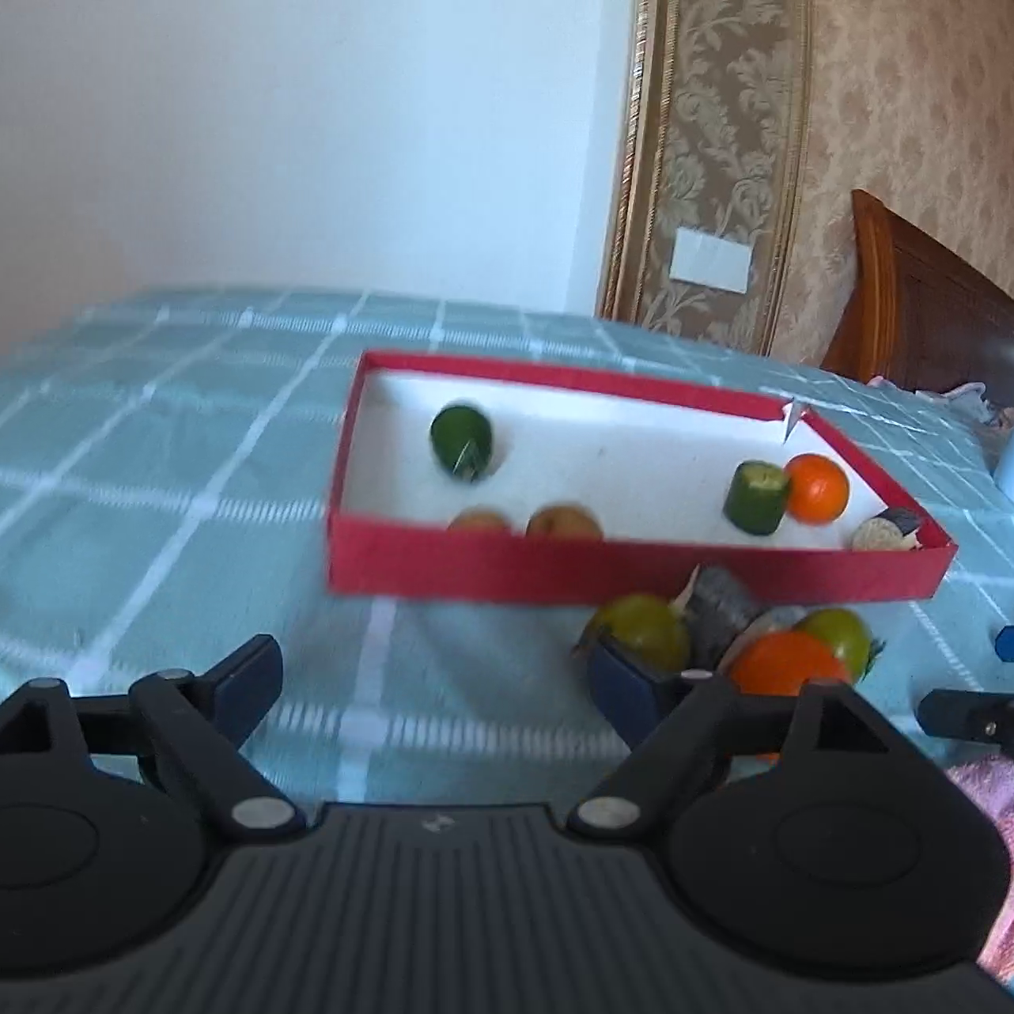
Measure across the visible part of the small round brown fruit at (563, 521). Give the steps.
Physical size ≈ 2.6 cm
Edges: (530, 520), (597, 522)
Size in pixels = √((597 − 530)² + (522 − 520)²) = 67 px
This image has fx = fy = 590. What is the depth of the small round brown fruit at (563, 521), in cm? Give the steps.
Distance from the camera = focal length × physical size ÷ size in pixels = 590 × 2.6 ÷ 67 = 22.9 cm
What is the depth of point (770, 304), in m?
0.922
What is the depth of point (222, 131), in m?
0.674
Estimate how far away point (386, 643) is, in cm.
18.6
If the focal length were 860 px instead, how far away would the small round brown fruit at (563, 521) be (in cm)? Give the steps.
Distance from the camera = focal length × physical size ÷ size in pixels = 860 × 2.6 ÷ 67 = 33.4 cm
